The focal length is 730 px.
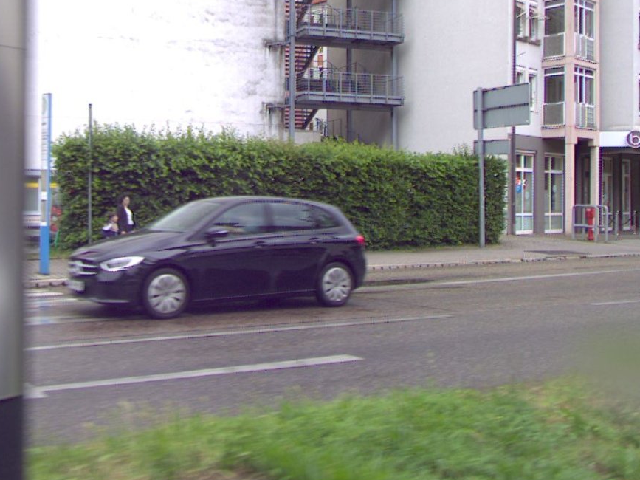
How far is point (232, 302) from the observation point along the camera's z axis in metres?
10.2

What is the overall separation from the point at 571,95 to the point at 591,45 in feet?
9.35

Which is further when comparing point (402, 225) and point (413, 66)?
point (413, 66)

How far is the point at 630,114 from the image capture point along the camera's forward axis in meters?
33.7

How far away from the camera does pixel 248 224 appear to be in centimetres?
1035

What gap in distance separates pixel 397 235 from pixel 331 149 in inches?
157

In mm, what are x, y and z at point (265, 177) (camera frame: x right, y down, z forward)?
(-1436, -1541, 18829)

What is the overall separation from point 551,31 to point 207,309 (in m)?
26.7

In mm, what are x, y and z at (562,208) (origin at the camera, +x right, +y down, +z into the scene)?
(9719, -1319, 32248)

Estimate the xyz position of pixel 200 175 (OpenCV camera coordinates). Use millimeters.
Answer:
(-2964, -1538, 17813)

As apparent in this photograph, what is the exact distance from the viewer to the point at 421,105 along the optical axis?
34.9 meters

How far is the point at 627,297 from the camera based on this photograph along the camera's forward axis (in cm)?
1167

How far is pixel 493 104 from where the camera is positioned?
76.9ft

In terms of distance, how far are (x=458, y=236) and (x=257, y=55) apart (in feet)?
48.8

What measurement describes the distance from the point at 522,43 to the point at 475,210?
35.9ft

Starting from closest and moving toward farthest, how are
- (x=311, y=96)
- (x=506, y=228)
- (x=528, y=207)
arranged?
(x=506, y=228), (x=528, y=207), (x=311, y=96)

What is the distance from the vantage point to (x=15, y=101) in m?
2.18

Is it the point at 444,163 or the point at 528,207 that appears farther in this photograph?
the point at 528,207

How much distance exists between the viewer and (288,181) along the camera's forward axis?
63.7 ft

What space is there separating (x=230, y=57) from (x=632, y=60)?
1732 centimetres

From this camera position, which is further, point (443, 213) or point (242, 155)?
point (443, 213)

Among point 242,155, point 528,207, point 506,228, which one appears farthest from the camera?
point 528,207

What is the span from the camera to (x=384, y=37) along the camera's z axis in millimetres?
36209
